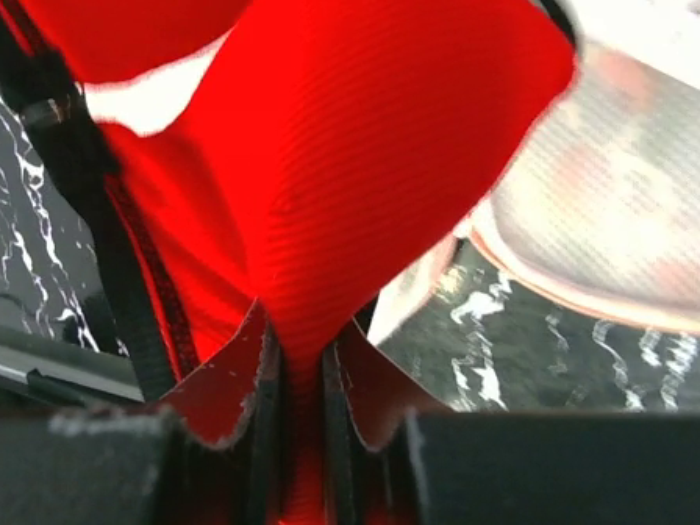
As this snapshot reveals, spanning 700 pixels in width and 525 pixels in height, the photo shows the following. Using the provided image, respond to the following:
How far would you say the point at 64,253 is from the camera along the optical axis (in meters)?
0.386

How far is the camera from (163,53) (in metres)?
0.226

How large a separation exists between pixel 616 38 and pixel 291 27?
0.120 metres

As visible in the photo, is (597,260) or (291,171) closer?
(291,171)

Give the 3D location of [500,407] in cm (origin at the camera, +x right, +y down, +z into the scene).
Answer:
(6.5, 6.3, 27.5)

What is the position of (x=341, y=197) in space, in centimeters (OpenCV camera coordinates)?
(-0.2, -1.2, 11.4)

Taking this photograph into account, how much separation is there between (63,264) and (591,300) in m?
0.322

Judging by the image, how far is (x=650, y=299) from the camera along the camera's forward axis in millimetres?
221

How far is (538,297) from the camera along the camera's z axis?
24.5 cm

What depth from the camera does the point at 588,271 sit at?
0.750ft

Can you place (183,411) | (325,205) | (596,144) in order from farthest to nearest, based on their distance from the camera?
(596,144), (325,205), (183,411)

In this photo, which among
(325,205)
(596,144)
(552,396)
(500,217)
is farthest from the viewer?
(552,396)

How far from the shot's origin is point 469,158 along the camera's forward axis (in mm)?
124

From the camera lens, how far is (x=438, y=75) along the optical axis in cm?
11.9

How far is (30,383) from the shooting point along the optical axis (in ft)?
1.558

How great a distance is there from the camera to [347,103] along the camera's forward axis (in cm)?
11.5

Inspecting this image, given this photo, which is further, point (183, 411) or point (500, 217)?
point (500, 217)

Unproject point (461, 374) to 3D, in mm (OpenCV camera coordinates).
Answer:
(49, 49, 278)

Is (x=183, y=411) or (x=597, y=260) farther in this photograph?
(x=597, y=260)

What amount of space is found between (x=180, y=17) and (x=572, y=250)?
0.555 feet

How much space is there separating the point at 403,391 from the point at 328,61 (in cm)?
6.6

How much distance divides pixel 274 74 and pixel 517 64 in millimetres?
51

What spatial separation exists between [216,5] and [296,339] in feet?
0.526
